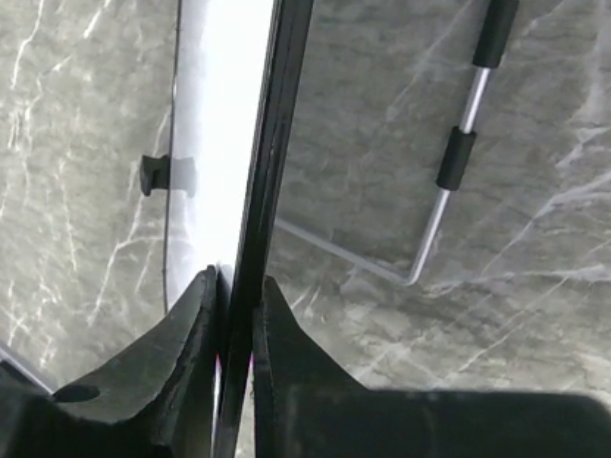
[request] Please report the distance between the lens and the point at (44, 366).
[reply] 561mm
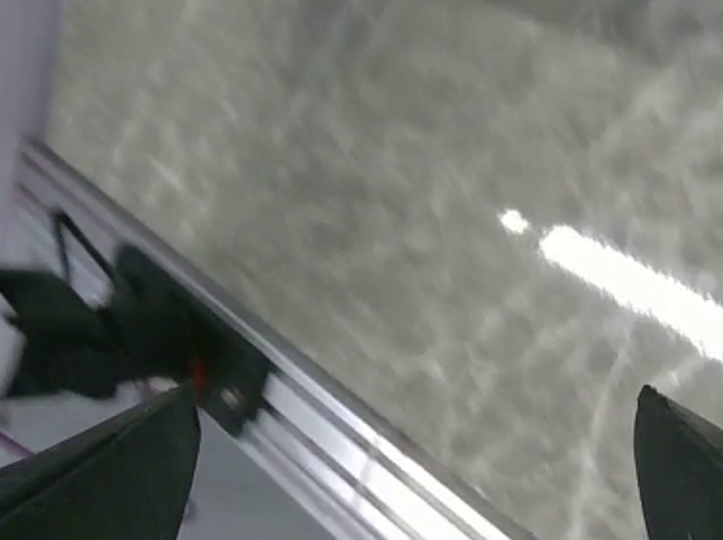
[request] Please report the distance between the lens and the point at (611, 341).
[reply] 363mm
